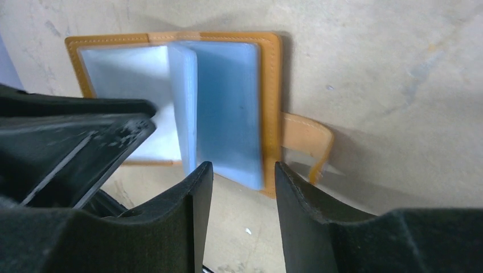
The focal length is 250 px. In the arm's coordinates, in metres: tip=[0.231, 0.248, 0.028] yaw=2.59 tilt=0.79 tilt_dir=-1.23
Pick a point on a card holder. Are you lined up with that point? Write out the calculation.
Card holder: pixel (290, 131)
Where the gripper would land, going straight down: (254, 158)
Gap right in the picture ≈ 0.021 m
Gap up in the picture ≈ 0.022 m
Picture right, in the arm's axes = (cos(yaw), sin(yaw)) = (cos(2.59), sin(2.59)) = (-0.852, 0.524)
Picture up, in the arm's axes = (-sin(yaw), cos(yaw)) = (-0.524, -0.852)
Move = gap right × picture right + gap up × picture up = 0.021 × (-0.852, 0.524) + 0.022 × (-0.524, -0.852) = (-0.029, -0.008) m
New position = tip + move = (0.231, 0.248) + (-0.029, -0.008) = (0.202, 0.240) m
Distance to move = √((-0.029)² + (-0.008)²) = 0.030 m
Lined up (within 0.02 m)? 0.030 ≥ 0.02, so no
